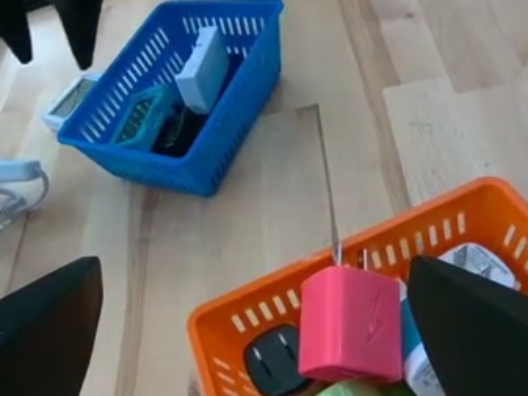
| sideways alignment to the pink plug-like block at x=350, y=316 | Right 40 mm |
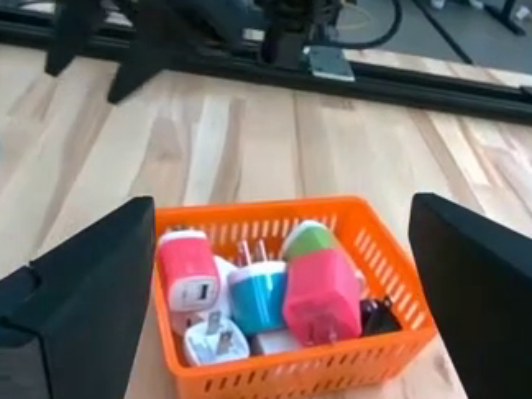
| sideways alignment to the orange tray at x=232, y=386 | Left 17 mm |
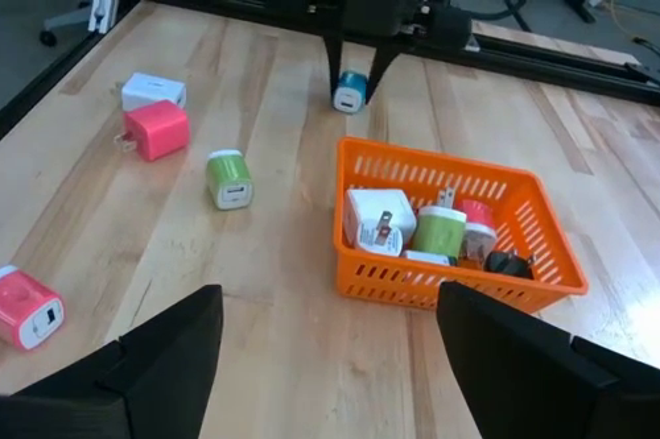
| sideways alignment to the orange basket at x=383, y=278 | Right 40 mm |
